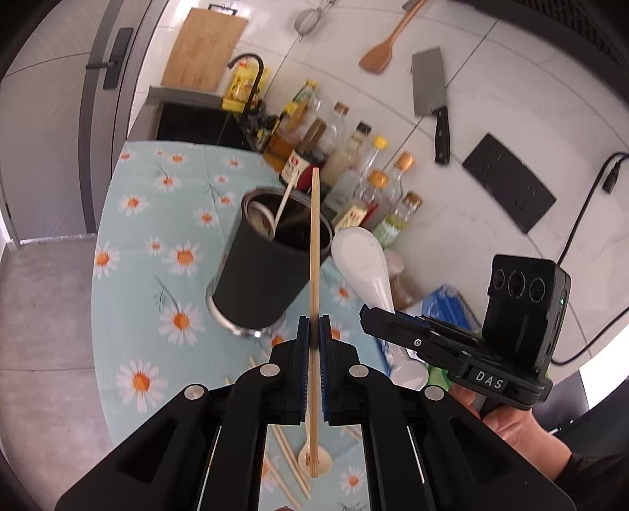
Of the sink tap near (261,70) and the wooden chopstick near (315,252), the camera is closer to the wooden chopstick.
